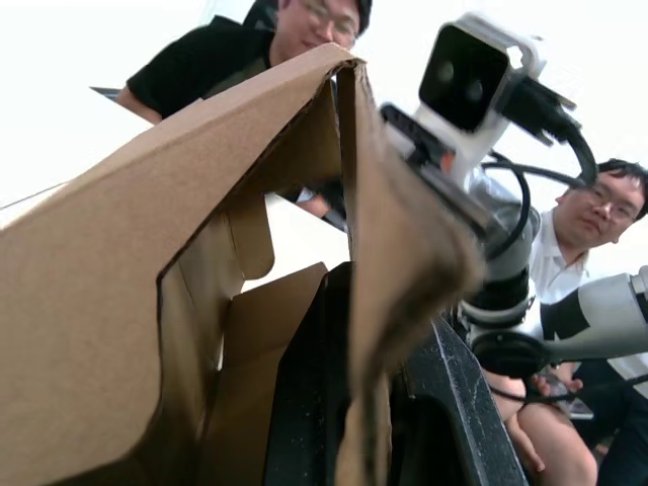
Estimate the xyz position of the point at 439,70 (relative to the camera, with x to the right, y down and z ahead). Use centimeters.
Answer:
(5.9, -8.7, 20.2)

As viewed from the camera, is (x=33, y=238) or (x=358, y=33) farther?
(x=358, y=33)

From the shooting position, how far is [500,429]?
0.192 ft

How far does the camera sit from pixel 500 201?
0.277 metres

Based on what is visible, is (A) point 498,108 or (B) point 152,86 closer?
(A) point 498,108

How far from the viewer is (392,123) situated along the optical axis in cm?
21.2

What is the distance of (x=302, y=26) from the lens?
0.864 m

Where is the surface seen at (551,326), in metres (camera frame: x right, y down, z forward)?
(0.205, 0.076, 0.357)

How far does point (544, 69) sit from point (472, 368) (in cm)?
17.1

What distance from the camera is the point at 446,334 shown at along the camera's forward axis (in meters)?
0.072

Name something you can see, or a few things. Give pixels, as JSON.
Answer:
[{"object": "box", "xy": [112, 274]}]

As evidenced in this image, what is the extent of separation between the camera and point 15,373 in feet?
0.199

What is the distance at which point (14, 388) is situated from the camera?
6.0 centimetres

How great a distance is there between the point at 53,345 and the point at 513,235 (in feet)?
0.947

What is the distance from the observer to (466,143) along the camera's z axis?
0.663ft

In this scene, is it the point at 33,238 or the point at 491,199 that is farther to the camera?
the point at 491,199
